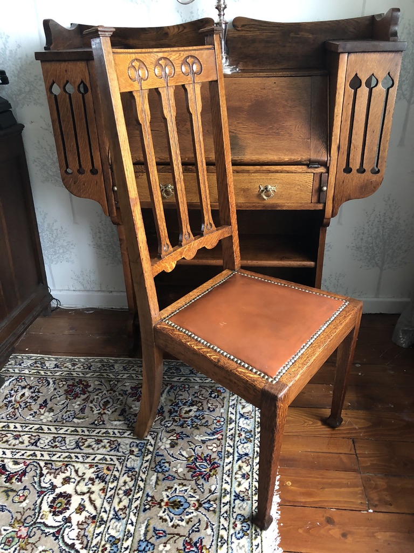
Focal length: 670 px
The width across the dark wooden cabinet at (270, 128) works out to 0.93 metres.
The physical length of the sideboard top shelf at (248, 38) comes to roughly 1.03 metres.
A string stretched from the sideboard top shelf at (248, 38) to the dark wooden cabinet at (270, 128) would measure 0.31 metres.
